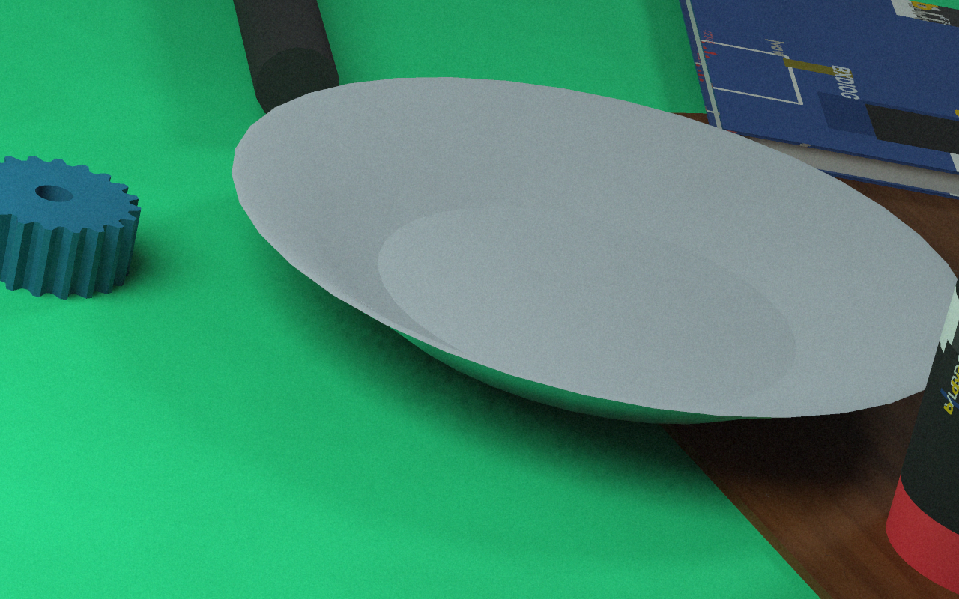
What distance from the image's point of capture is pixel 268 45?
1124 mm

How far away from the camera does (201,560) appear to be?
882 mm

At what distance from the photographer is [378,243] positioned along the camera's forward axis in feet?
3.433

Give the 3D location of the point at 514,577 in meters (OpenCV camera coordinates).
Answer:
(0.008, 0.066, 0.906)

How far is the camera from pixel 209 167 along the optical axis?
108.8 cm

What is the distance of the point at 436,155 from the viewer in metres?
1.092

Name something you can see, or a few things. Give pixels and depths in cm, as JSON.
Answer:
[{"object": "plate", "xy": [596, 250], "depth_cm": 107.5}]

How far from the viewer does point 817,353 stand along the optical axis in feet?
3.408

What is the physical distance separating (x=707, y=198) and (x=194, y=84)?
0.159 m

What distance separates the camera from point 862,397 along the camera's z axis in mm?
984

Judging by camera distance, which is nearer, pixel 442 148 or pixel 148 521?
pixel 148 521

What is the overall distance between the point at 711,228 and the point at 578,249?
1.81 inches

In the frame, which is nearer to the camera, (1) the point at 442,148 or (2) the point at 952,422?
(2) the point at 952,422

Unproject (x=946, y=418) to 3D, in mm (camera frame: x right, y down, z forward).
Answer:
(114, 29, 935)

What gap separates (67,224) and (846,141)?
0.294m

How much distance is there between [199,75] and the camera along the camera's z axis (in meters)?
1.148

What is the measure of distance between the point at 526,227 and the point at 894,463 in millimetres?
139

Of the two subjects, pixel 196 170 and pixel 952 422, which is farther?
pixel 196 170
